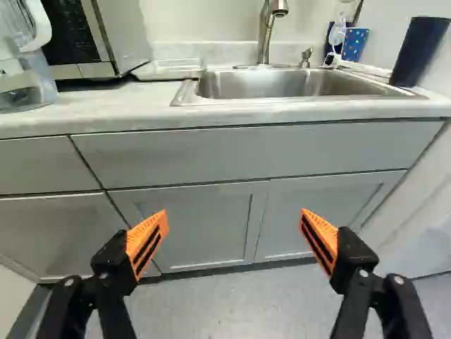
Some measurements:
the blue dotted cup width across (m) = 0.08
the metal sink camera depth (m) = 0.75
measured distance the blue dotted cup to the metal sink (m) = 0.31
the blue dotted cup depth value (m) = 0.66
